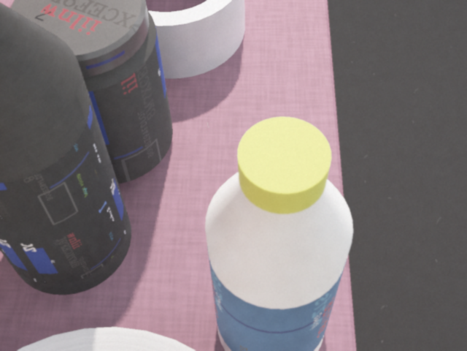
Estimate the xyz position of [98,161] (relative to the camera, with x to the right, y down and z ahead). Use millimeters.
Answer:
(-61, -6, 283)

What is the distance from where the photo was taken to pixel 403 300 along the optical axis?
4.081 ft

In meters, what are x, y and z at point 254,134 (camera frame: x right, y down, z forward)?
(0.007, -0.014, 0.205)

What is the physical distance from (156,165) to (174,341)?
117 millimetres

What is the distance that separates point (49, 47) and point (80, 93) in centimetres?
2.2

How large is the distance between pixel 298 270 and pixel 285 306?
0.071 feet

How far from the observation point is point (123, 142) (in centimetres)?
34.1

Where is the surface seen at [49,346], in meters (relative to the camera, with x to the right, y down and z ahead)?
(-0.089, 0.082, 0.302)

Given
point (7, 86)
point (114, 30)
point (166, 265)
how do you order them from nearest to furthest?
point (7, 86) → point (114, 30) → point (166, 265)

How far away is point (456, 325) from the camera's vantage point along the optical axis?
121.3 centimetres

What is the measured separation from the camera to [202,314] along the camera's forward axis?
0.331 meters

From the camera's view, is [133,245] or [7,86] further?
[133,245]

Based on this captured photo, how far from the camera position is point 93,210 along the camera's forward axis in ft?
0.961

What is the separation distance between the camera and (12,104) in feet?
0.741

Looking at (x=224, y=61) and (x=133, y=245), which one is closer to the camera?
(x=133, y=245)

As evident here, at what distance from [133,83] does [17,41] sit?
0.093m

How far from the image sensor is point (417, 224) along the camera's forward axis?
1.336 m

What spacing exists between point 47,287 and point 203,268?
84 mm

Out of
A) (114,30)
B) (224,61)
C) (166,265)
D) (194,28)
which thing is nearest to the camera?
(114,30)

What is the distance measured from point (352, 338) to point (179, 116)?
176 millimetres

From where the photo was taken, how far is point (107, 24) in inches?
11.75

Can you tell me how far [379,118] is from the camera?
1496 millimetres
